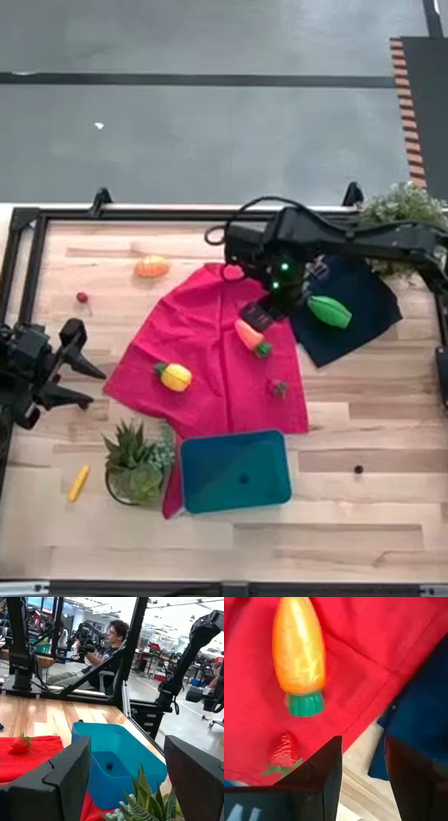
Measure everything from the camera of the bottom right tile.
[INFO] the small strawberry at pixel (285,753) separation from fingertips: 12.3 centimeters
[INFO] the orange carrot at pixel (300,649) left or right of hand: Left
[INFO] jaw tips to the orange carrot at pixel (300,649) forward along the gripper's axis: 5.1 centimeters
